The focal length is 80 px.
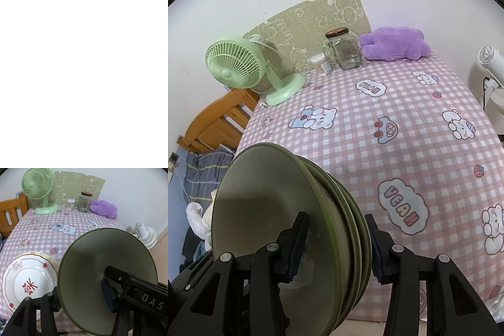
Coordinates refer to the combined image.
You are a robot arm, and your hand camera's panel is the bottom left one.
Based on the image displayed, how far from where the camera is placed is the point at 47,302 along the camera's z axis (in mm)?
57

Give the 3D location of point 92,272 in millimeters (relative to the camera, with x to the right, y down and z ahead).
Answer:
(12, 30, 114)

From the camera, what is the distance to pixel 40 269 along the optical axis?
193 mm

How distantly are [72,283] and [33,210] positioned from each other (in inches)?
23.07

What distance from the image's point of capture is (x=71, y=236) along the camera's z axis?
341 millimetres

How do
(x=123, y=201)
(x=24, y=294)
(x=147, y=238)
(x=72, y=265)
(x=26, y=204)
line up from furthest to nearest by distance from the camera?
(x=147, y=238)
(x=123, y=201)
(x=26, y=204)
(x=24, y=294)
(x=72, y=265)

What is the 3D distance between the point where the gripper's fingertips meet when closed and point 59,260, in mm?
160

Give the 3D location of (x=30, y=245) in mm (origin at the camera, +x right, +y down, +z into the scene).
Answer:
(-215, -30, 266)

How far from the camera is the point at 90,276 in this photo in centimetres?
11.1

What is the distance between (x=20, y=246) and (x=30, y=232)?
0.089 meters

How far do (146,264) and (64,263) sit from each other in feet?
0.377

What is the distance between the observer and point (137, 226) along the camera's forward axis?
22.59 inches

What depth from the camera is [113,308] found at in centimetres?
5.6

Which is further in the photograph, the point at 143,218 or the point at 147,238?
the point at 143,218

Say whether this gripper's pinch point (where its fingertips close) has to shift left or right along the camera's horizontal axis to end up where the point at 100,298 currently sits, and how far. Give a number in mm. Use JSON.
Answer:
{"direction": "right", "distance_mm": 23}

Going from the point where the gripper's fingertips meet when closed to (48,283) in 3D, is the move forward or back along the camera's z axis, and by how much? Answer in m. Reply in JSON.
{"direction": "forward", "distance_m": 0.054}

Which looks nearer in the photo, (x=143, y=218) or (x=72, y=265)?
(x=72, y=265)

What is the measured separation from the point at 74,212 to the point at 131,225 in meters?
0.644

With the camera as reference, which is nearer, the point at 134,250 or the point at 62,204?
the point at 134,250

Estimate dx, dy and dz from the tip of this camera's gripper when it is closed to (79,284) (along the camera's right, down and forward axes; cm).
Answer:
(-0.7, -0.3, -3.3)

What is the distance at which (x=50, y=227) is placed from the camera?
1.145ft

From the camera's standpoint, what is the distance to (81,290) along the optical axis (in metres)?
0.094

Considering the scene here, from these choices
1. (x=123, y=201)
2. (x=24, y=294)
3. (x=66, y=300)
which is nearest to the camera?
(x=66, y=300)

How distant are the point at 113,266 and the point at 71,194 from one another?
0.591 meters

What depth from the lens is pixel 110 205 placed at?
0.499 m

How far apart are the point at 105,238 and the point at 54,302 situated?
98 millimetres

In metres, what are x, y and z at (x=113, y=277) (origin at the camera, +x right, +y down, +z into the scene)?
(0.042, 0.035, 0.104)
